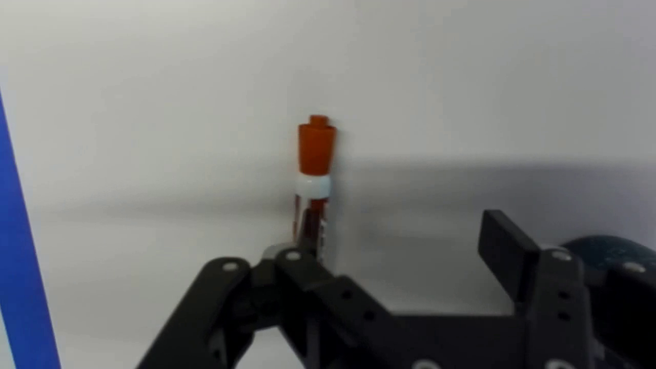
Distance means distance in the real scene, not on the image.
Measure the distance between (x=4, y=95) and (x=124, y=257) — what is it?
92mm

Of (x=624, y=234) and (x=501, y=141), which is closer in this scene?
(x=501, y=141)

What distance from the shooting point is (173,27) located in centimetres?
16.8

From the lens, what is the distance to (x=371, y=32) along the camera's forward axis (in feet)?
0.581

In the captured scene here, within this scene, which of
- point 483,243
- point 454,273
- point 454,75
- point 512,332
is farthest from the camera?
point 454,273

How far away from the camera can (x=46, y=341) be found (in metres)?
0.212

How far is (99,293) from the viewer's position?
20.6cm

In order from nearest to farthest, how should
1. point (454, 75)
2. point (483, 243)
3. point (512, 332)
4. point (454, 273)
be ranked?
point (512, 332)
point (483, 243)
point (454, 75)
point (454, 273)

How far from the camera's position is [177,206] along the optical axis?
0.639 feet

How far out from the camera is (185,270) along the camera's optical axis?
207 mm

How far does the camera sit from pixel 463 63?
186mm

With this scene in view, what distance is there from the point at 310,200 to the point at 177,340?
118 mm

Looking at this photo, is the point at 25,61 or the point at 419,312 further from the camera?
the point at 419,312

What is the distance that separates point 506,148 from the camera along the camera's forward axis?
204mm

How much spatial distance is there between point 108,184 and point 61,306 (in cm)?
7.9

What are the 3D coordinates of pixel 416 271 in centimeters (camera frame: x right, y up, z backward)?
(5.1, -5.1, -22.2)

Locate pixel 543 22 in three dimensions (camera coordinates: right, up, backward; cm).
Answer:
(10.4, 8.0, -18.4)

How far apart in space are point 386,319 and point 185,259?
151mm

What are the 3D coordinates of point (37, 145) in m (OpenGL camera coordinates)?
(-0.138, 0.019, -0.178)

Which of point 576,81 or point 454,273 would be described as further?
point 454,273

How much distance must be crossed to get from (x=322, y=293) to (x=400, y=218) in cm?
12.4

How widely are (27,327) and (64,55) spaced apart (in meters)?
0.151

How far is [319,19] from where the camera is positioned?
0.173m
